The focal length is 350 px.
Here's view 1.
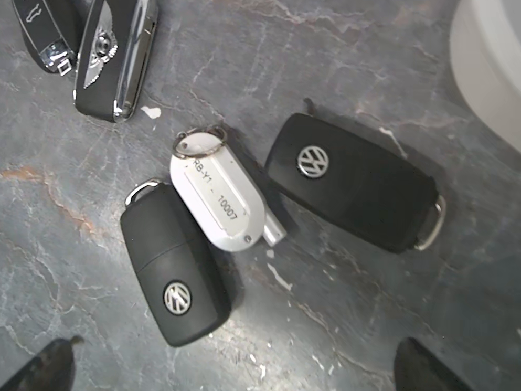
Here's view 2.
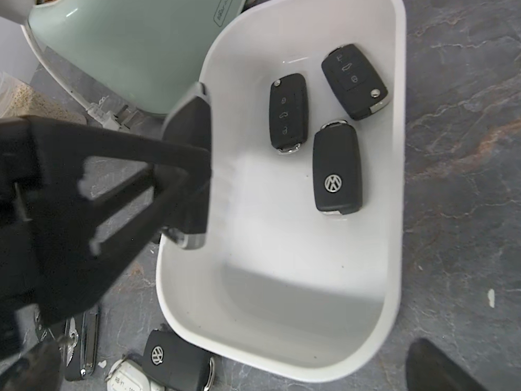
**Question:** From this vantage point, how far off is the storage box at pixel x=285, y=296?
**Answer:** about 10.2 inches

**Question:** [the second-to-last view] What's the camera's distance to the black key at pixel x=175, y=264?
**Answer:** about 6.0 inches

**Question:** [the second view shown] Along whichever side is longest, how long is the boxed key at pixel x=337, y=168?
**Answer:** about 2.6 inches

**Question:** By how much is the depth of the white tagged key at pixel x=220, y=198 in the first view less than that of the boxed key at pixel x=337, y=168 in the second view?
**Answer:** 4.0 inches

